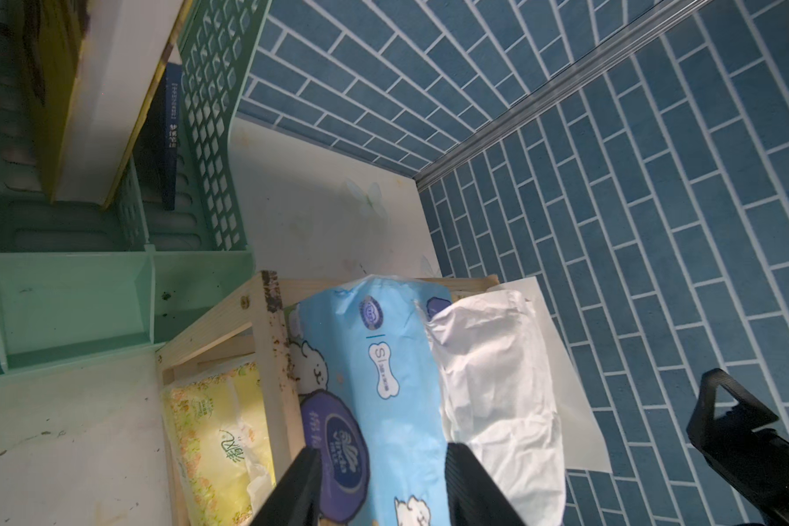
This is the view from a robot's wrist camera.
Prompt: to point at the blue-white pack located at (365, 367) how must the gripper move in left right and up down
Measure in mm.
Response: left: 8 mm and up: 1 mm

Prompt: What advance is still needed to bring the fingertips level with the blue-white pack, in mm?
Response: about 34 mm

